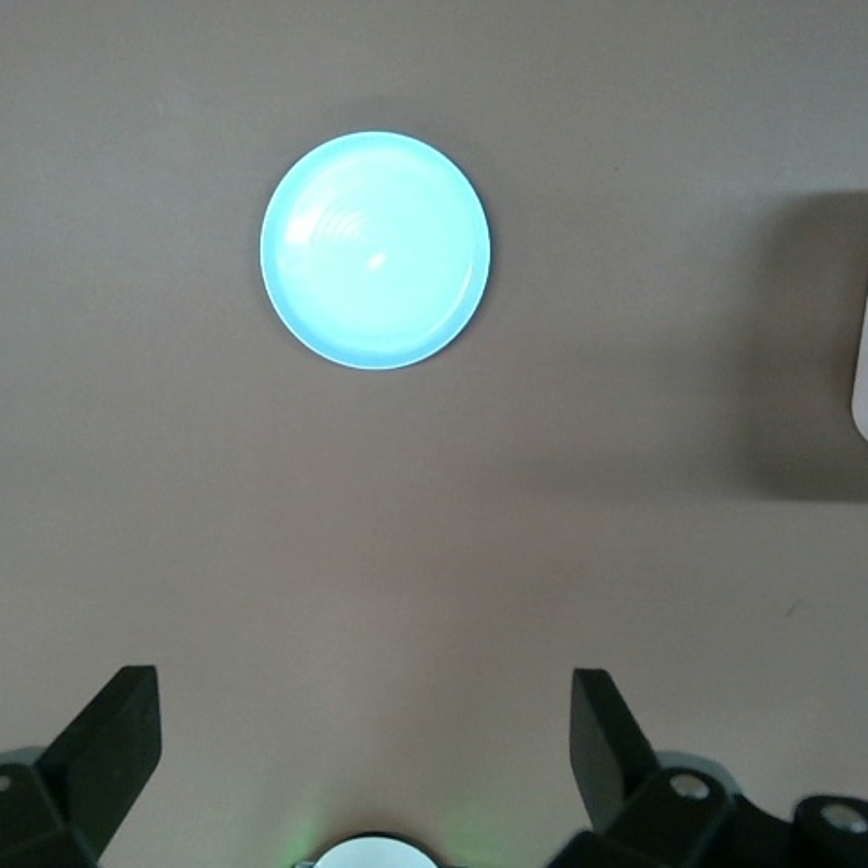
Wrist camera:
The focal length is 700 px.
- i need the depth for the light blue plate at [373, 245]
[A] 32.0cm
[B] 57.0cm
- B
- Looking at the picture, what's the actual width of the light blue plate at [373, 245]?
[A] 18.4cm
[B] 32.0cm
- A
